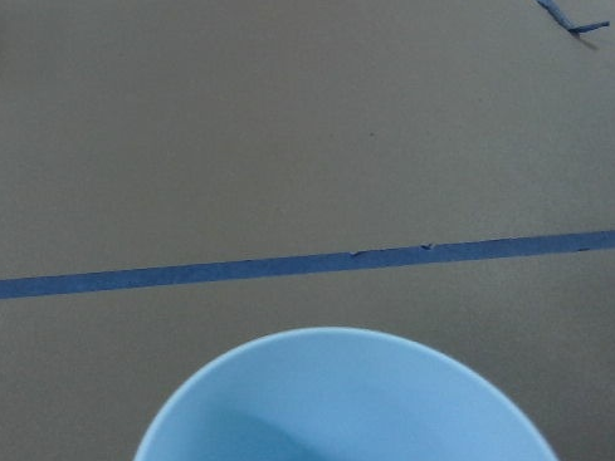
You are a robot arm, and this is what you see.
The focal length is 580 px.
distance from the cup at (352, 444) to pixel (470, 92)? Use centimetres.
23.1 centimetres.

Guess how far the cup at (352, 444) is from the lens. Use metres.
0.166 metres.

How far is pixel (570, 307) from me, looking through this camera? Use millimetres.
236 millimetres.

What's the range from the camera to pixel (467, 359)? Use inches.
8.6 inches.

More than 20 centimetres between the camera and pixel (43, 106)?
Yes.

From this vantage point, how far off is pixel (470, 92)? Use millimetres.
333 millimetres.

